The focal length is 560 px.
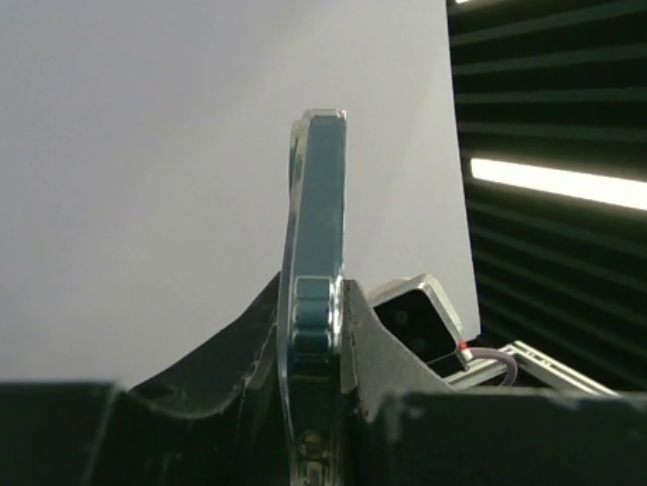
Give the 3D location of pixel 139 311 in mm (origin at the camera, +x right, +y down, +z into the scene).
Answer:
(-277, 103, 846)

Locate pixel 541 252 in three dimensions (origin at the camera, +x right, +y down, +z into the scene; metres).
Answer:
(1.152, 0.048, 2.900)

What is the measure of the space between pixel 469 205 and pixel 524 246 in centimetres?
48.1

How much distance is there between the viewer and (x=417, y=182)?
3.329 ft

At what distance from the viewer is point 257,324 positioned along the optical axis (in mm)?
107

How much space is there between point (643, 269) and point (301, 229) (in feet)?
8.71

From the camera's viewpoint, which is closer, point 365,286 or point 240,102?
point 240,102

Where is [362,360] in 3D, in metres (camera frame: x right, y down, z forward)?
(0.006, 0.019, 0.088)

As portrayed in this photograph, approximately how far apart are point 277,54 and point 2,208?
44.6 cm

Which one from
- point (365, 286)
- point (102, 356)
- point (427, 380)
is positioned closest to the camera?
point (427, 380)

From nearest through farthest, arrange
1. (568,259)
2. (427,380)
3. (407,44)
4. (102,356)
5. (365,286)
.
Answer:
(427,380), (102,356), (407,44), (365,286), (568,259)

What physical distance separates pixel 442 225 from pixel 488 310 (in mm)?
2708

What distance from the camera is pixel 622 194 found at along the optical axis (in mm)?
2300

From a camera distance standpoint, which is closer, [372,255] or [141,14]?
[141,14]

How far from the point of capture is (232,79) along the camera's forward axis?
2.730ft

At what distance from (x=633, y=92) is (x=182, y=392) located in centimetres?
239.5

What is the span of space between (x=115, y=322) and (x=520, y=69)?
234.1cm

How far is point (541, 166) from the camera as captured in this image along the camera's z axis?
2706 millimetres

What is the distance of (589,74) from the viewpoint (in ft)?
7.28

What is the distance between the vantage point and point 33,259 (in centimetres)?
76.6

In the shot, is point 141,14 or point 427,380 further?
point 141,14

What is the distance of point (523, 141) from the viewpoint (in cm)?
276.8

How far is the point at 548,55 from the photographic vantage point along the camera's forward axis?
2374 millimetres
